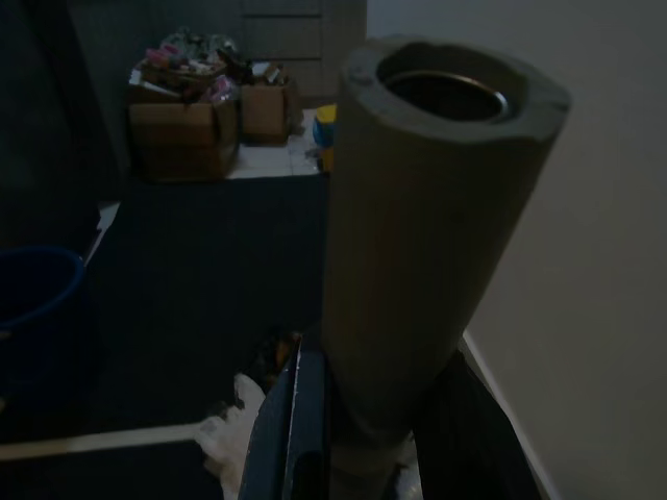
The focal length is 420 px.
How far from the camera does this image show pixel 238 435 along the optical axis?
0.750 meters

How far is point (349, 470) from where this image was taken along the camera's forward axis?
9.2cm

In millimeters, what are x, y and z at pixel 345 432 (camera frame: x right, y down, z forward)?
(2, 37, 83)

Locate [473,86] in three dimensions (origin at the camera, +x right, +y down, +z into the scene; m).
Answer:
(0.021, -0.024, 0.065)

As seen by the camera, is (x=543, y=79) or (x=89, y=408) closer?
(x=543, y=79)

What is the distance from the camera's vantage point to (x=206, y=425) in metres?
0.827

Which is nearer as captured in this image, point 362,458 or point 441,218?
point 441,218

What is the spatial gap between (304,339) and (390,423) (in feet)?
0.077

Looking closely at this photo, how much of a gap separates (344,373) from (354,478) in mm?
37

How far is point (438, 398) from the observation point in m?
0.080

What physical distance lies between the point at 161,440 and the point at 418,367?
0.933 meters

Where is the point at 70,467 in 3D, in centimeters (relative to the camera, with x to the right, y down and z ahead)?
(-50.5, 42.7, 81.3)

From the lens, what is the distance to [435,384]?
81 millimetres

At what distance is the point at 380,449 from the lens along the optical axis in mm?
91

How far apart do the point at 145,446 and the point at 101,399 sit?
16.6 centimetres

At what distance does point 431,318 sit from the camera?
0.205ft

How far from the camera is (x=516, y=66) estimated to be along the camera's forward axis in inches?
2.68

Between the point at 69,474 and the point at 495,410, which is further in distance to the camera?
the point at 69,474

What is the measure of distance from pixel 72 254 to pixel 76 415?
0.339m

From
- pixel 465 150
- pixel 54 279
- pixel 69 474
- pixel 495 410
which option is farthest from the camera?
pixel 54 279

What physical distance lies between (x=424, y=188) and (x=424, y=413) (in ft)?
0.157

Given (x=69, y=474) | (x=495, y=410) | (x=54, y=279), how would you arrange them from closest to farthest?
(x=495, y=410)
(x=69, y=474)
(x=54, y=279)

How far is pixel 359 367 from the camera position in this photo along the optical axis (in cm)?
7.0
